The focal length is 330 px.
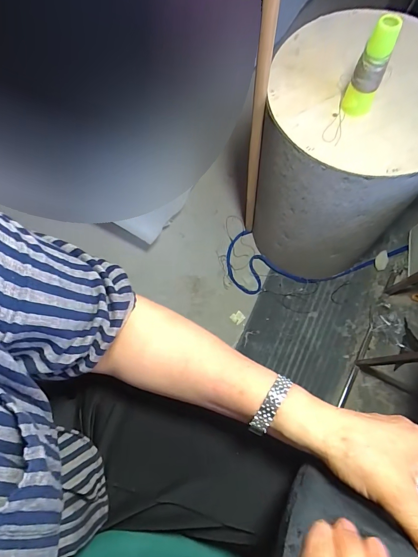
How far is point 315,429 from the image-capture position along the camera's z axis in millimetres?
217

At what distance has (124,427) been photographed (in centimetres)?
33.1

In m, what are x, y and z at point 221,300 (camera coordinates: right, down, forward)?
(0.033, 0.058, 0.833)

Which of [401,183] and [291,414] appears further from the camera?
[401,183]

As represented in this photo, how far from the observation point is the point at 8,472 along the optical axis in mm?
164

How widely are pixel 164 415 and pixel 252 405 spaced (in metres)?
0.127

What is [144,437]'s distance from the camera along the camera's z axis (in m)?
0.322

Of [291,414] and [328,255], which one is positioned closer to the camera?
[291,414]

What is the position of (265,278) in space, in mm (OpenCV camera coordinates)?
(143, 1, 819)

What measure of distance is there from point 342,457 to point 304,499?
0.038 m

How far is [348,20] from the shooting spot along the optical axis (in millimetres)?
450

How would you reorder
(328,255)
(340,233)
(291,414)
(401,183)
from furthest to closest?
1. (328,255)
2. (340,233)
3. (401,183)
4. (291,414)

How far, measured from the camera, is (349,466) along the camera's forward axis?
7.88 inches

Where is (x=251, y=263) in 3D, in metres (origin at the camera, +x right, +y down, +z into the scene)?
(0.108, -0.036, 0.837)

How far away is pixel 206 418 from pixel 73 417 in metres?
0.127

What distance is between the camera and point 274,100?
1.543 ft

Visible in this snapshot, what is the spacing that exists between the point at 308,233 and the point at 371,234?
108mm

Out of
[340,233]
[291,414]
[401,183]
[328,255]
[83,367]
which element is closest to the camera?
[291,414]

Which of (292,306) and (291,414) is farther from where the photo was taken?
(292,306)

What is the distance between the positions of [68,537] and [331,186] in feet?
1.601

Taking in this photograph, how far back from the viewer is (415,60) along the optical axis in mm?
421

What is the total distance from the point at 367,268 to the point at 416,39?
469mm

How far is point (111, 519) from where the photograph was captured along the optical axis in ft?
1.028
